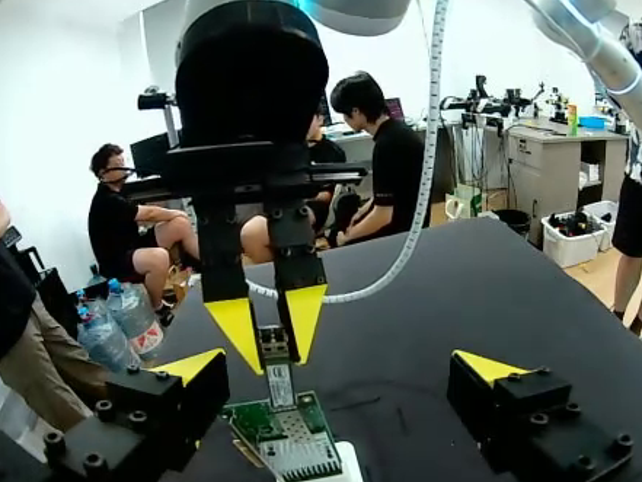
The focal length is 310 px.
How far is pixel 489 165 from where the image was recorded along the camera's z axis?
218.4cm

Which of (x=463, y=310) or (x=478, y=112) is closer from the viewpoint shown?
(x=463, y=310)

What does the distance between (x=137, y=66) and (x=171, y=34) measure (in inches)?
18.07

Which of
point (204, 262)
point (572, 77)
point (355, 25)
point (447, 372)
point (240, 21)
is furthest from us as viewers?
point (572, 77)

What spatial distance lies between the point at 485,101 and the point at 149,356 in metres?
2.65

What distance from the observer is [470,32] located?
2156 millimetres

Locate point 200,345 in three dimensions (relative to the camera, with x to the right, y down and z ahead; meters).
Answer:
(-0.193, 0.165, 0.440)

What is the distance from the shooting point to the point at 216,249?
0.14 m

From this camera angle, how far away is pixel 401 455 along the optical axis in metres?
0.23

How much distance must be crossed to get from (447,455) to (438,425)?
36 millimetres

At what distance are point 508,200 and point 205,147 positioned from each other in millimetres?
2232

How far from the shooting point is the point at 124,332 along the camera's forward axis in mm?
1419

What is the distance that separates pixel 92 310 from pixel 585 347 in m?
1.97

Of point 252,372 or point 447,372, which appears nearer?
point 447,372

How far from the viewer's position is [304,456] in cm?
19.2

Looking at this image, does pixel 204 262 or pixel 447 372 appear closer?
pixel 204 262

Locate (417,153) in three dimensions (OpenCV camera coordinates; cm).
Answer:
(36.6, -33.7, 110.5)

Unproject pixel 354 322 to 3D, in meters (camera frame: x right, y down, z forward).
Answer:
(0.048, 0.117, 0.429)

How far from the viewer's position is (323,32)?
2.32 meters

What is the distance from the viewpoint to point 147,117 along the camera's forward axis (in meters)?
2.49

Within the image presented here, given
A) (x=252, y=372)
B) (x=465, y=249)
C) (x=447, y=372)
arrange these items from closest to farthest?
(x=447, y=372) → (x=252, y=372) → (x=465, y=249)

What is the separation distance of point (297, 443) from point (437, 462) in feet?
0.47

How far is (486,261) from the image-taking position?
0.48 meters
